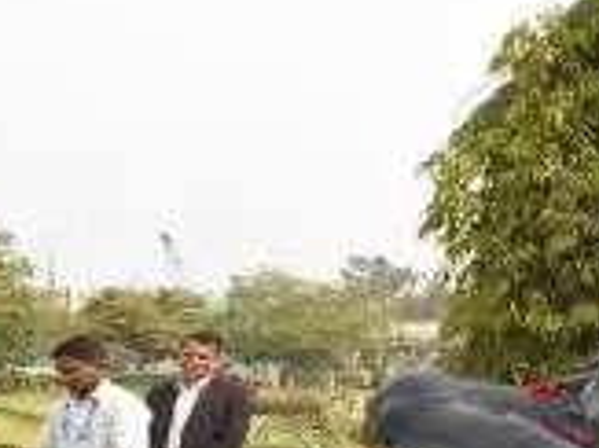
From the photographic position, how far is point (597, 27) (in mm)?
18176

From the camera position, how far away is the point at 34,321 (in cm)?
4861

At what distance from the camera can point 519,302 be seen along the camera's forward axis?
1822 centimetres

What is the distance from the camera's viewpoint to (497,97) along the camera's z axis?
19.5 meters

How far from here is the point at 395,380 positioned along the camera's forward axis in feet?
13.5

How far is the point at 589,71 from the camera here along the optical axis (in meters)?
18.2

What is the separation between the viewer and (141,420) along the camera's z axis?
22.6ft

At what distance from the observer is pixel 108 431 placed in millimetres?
6858
